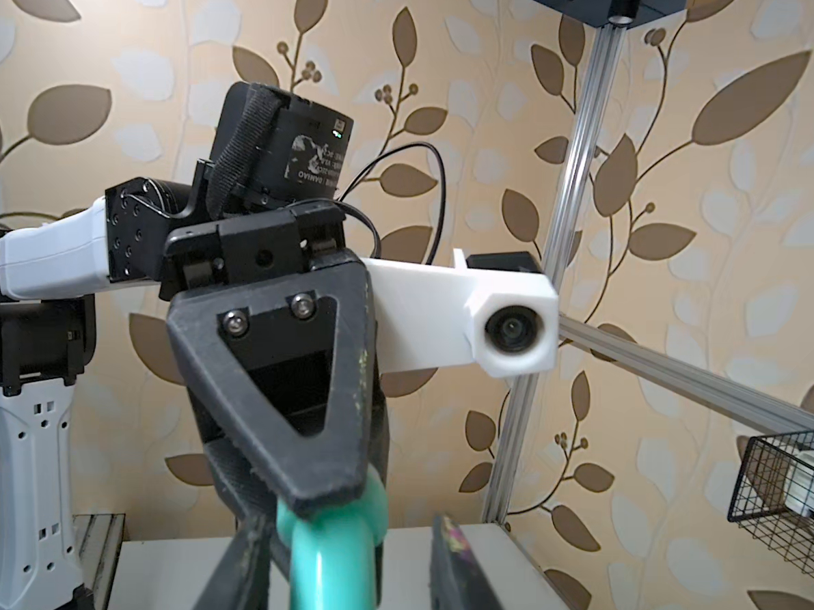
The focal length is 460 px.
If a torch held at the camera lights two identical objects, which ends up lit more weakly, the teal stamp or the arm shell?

The arm shell.

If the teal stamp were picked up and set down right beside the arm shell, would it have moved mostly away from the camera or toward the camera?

Away from the camera.

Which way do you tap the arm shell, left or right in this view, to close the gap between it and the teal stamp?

Right.

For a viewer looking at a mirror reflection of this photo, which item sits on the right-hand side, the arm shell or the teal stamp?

The arm shell.

